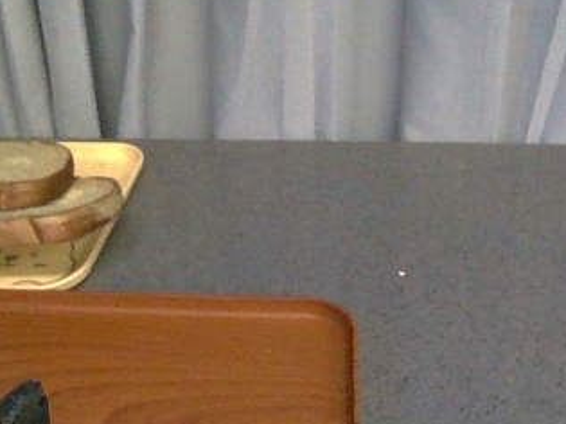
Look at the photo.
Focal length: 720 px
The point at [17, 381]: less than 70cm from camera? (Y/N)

Y.

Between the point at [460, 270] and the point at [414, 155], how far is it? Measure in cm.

About 19.0cm.

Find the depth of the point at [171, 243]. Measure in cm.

About 57.0cm.

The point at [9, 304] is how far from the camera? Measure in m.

About 0.501m.

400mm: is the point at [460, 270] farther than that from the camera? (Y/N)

Y.

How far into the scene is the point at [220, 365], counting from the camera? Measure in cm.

About 44.7cm.

